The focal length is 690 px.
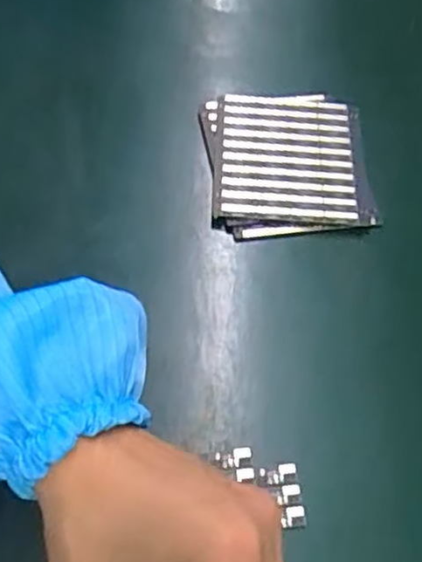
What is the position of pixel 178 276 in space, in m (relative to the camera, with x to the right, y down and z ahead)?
(-0.018, -0.002, 0.373)

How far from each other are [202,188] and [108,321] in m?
0.16

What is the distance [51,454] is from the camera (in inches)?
9.45

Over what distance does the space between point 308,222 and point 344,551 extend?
0.18 metres

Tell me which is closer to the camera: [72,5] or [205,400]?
[205,400]

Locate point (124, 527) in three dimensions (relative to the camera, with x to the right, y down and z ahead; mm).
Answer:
(-29, 83, 228)

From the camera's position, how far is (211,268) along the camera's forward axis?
377 millimetres

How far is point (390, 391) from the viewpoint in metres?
0.35

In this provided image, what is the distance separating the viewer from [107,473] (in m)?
0.24

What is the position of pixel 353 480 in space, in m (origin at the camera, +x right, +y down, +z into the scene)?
(0.068, 0.096, 0.321)

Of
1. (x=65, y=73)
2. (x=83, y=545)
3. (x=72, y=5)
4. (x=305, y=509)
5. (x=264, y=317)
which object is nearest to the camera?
(x=83, y=545)

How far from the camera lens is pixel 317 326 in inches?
14.31

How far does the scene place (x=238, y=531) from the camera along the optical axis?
0.22 meters

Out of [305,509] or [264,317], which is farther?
[264,317]

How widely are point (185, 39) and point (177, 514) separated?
36.6cm

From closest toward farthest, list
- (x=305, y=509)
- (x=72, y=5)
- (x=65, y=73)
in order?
(x=305, y=509)
(x=65, y=73)
(x=72, y=5)

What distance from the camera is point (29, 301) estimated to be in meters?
0.26

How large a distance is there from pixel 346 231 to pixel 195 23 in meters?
0.21

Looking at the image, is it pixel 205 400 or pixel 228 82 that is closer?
pixel 205 400

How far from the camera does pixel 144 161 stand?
0.43m

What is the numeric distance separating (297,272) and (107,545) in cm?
19.7

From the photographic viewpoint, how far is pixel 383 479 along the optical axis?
0.32 metres

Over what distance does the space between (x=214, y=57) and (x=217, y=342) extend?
22.7cm
